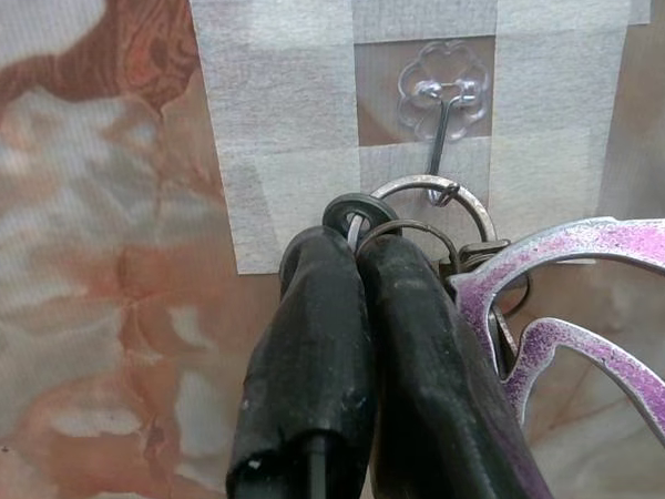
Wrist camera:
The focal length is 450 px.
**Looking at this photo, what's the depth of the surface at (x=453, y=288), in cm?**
11cm.

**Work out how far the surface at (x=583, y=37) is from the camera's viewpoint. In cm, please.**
10cm.

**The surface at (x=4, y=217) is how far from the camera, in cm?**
11cm.

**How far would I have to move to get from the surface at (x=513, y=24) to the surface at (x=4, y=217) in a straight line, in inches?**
5in.

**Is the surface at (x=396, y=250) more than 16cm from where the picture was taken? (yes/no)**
No.

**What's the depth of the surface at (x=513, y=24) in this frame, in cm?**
10cm.

